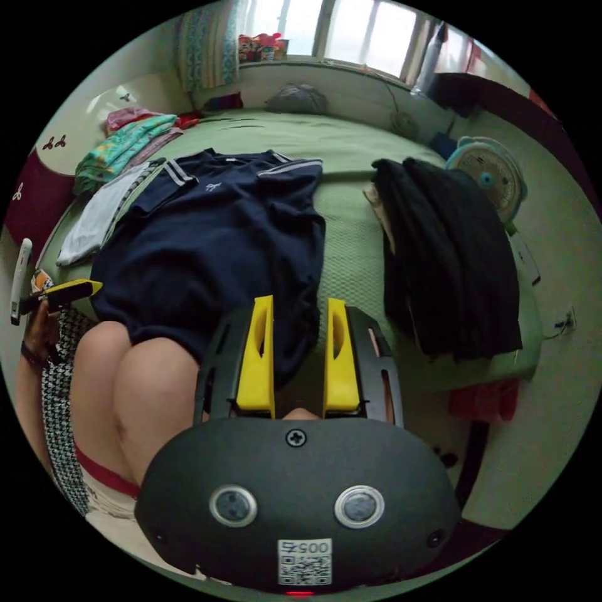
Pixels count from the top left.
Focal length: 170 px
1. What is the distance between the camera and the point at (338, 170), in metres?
0.319 metres.
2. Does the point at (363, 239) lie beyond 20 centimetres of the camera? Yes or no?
Yes.
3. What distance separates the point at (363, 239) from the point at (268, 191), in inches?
7.6 inches.
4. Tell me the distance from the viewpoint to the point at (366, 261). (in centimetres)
24.5 centimetres.
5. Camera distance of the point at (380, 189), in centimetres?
26.2 centimetres.
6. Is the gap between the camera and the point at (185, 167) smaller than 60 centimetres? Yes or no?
Yes.
